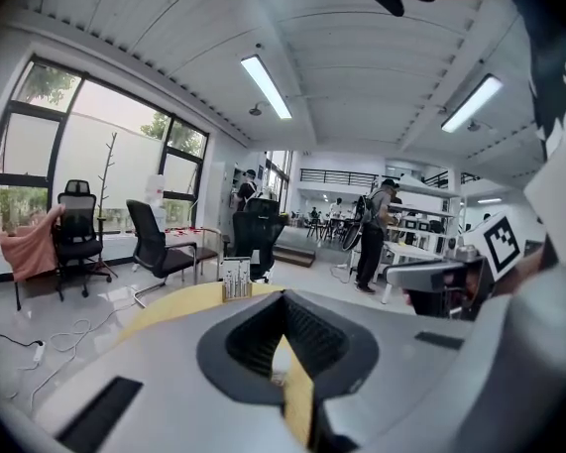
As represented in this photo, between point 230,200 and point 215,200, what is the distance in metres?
0.334

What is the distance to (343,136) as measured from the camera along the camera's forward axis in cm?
294.3

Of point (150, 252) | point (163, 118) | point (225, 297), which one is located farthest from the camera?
point (163, 118)

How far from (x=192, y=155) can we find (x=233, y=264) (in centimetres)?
323.6

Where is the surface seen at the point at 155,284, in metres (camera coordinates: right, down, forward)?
(-1.508, 0.720, 1.392)

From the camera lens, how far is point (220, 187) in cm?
269.7

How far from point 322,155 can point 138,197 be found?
469.7 cm

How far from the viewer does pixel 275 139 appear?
11.533 feet

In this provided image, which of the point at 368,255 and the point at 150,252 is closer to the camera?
the point at 150,252

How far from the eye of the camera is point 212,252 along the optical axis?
5.649ft

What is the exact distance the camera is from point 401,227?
240.3cm

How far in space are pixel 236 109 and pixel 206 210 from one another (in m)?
2.133

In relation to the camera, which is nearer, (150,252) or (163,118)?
(150,252)

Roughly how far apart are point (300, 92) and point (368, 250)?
2.495m

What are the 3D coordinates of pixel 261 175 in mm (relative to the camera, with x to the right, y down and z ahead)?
(-693, -1619, 4587)

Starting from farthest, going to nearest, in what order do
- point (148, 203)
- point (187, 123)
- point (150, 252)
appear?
point (187, 123)
point (148, 203)
point (150, 252)

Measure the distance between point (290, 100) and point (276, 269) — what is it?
9.662 feet

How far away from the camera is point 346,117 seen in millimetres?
2248

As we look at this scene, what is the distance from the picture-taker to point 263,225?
4.517ft

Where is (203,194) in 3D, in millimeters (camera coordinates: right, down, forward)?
(-1685, -666, 2900)

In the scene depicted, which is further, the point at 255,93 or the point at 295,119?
the point at 295,119

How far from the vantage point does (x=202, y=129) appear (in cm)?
264.2

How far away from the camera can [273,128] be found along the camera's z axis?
3.028 metres
